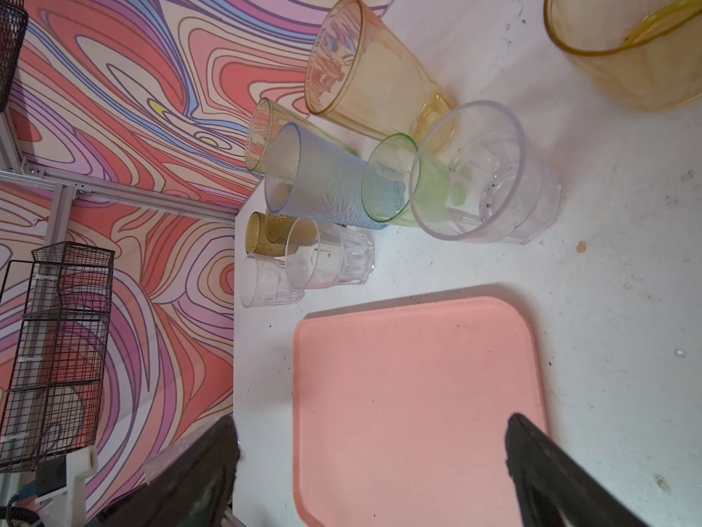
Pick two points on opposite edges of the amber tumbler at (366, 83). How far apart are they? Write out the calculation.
Actual size ≈ 8.0 cm
Edges: (331, 120), (404, 46)
Apparent size = √((404 − 331)² + (120 − 46)²) = 104 px
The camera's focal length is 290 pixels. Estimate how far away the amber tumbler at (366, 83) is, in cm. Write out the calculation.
Distance from the camera = focal length × actual size ÷ apparent size = 290 × 8.0 ÷ 104 = 22.3 cm
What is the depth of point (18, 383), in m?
0.550
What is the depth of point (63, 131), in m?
0.596
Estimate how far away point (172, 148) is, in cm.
67.0
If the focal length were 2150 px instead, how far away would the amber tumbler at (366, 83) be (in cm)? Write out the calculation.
Distance from the camera = focal length × actual size ÷ apparent size = 2150 × 8.0 ÷ 104 = 165.4 cm
